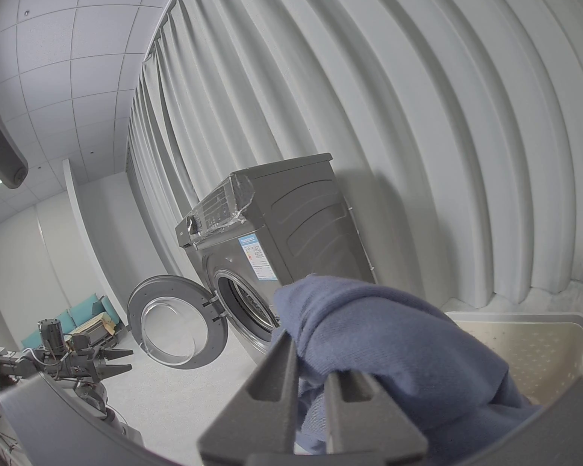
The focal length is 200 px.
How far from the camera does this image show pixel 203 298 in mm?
743

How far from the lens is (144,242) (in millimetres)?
3786

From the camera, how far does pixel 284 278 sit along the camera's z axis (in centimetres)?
41.4

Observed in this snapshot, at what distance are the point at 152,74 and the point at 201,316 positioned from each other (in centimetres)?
225.0

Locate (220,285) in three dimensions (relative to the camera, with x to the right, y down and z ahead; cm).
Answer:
(-26.9, 19.7, 70.8)

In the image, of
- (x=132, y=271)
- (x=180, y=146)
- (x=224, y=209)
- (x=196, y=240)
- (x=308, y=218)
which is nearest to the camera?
(x=224, y=209)

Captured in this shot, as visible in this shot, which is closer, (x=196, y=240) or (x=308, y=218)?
(x=308, y=218)

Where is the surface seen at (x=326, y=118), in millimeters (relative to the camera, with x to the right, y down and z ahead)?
(138, -474, 723)

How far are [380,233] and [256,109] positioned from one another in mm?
919

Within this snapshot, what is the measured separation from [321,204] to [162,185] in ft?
5.915

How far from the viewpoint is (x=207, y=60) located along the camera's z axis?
3.257ft

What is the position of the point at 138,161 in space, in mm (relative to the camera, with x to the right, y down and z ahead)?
(-2022, -902, 2103)

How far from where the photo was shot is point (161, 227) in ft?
7.445

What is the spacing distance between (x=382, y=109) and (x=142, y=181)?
2872 mm

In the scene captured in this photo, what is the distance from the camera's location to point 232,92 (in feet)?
3.071

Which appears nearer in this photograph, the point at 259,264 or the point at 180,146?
the point at 259,264

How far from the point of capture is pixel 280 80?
80.6cm

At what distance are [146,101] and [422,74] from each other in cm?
229.1

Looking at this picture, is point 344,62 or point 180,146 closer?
point 344,62

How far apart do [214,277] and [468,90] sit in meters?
1.094

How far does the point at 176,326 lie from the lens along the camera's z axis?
0.719 meters

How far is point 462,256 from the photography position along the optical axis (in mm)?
620

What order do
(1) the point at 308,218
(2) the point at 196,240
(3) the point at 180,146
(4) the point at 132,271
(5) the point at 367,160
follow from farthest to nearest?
(4) the point at 132,271 > (3) the point at 180,146 > (5) the point at 367,160 > (2) the point at 196,240 > (1) the point at 308,218
